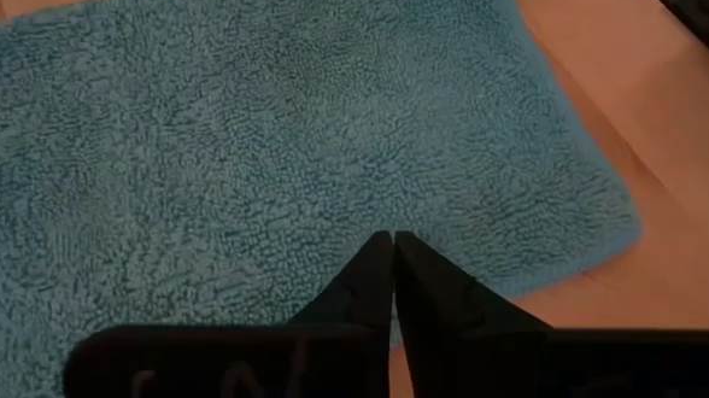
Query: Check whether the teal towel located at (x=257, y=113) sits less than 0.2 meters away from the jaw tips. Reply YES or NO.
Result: YES
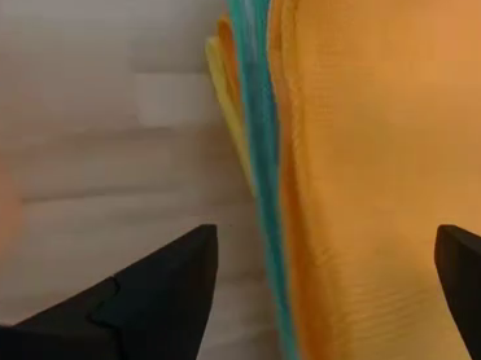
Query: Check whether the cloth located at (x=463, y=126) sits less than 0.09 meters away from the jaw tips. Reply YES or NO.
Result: YES
